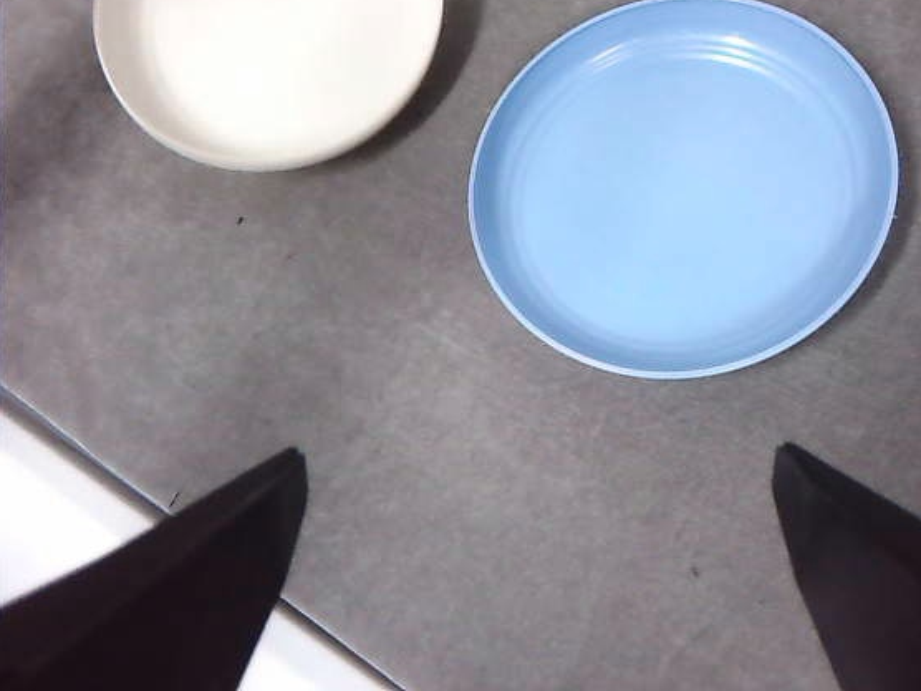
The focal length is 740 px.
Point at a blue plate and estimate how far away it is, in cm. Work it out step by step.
Pixel: (684, 178)
Edge pixels: (469, 186), (898, 186)
Apparent size = 898 - 469 = 429 px
Physical size ≈ 20.0 cm
Depth = focal length × physical size / apparent size = 740 × 20.0 / 429 = 34.5 cm
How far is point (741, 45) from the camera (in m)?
0.38
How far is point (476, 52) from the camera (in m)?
0.43
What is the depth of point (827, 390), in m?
0.33
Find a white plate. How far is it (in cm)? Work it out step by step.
Pixel: (270, 30)
Edge pixels: (93, 33), (439, 33)
Apparent size = 439 - 93 = 346 px
Physical size ≈ 21.1 cm
Depth = focal length × physical size / apparent size = 740 × 21.1 / 346 = 45.1 cm
